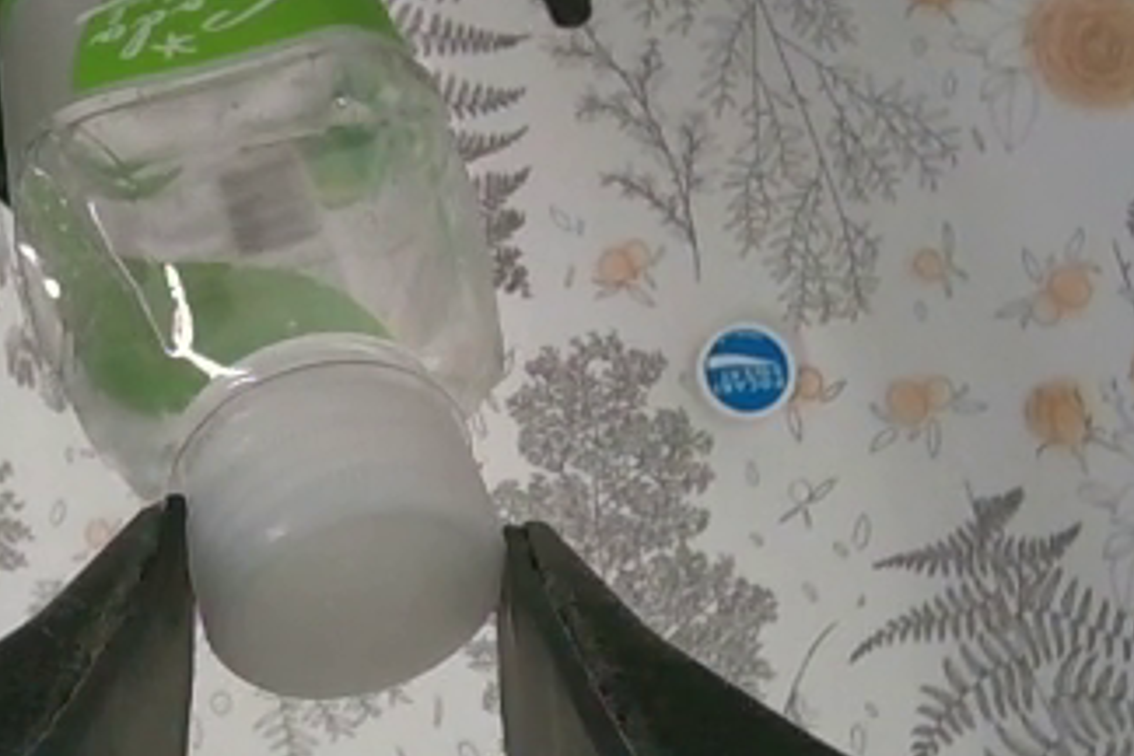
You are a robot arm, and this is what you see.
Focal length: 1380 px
Input: Hey, how wide's the blue cap in cm? Round it.
Output: 3 cm.
Input: Quick one: depth of the blue cap in cm? Round it.
Output: 40 cm.
